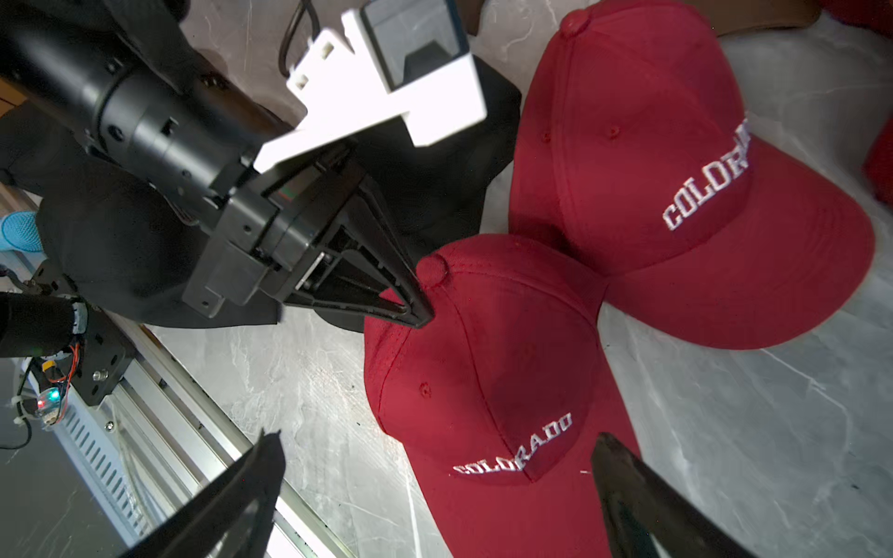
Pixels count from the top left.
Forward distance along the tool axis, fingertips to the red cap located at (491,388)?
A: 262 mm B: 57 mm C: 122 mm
B
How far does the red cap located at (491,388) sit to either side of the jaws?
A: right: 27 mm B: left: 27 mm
A
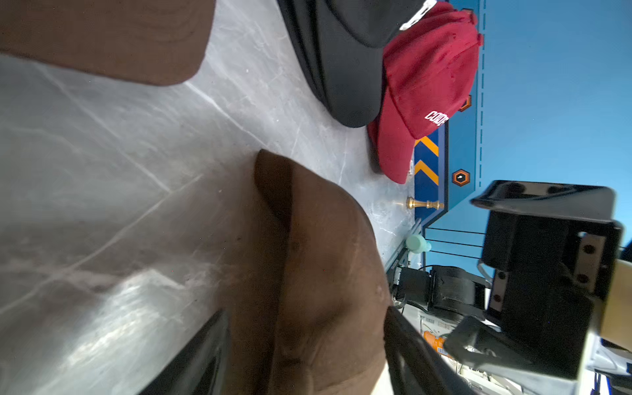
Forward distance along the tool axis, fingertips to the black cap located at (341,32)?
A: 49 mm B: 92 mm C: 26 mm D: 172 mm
D
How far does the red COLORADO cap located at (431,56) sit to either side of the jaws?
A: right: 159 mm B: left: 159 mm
A
